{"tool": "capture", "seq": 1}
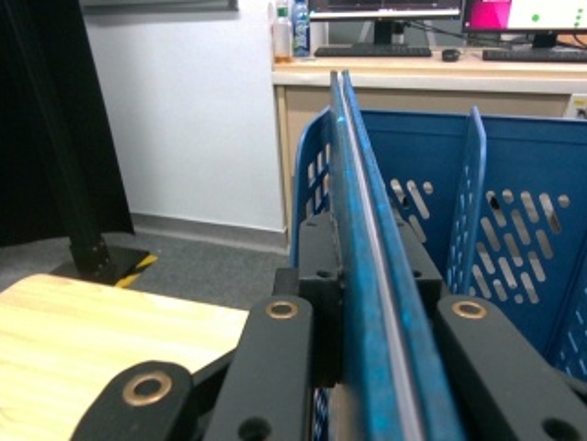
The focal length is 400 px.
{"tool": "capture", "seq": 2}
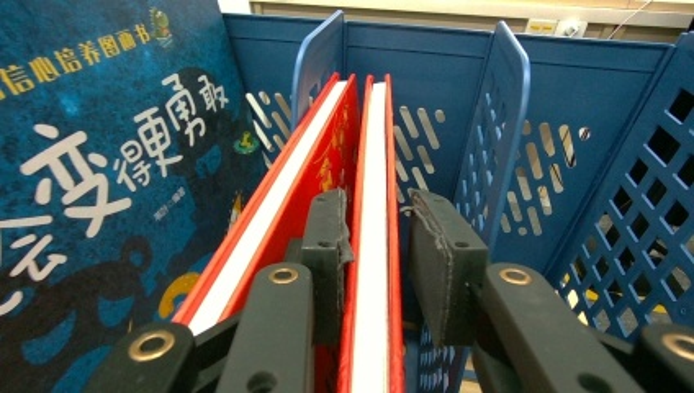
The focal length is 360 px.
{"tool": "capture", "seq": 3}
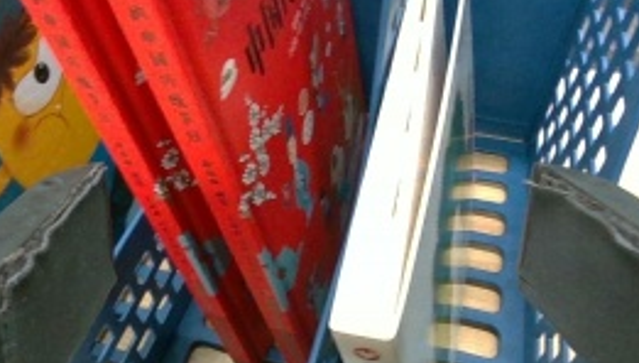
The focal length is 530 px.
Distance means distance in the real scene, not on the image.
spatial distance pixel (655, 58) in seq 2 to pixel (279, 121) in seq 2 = 0.21 m
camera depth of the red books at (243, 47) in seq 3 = 0.15 m
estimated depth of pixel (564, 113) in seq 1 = 1.15 m
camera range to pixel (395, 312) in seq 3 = 0.13 m
